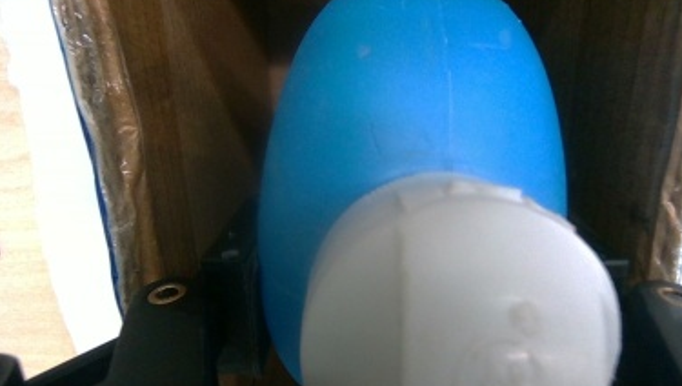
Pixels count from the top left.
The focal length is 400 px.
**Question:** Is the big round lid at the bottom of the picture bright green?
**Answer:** No, the lid is white.

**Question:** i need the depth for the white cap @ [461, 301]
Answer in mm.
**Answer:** The distance from the camera to the white cap @ [461, 301] is 53 mm.

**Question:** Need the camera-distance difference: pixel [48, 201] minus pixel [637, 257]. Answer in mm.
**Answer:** The camera's distance to pixel [48, 201] is greater than its distance to pixel [637, 257] by 181 mm.

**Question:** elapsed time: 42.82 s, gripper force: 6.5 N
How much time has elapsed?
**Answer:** 42.82 s

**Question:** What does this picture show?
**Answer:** It is a close-up from above of a blue plastic bottle with a white cap, with black gripper parts on both sides and brown surfaces around it.

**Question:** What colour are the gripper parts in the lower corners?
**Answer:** Black.

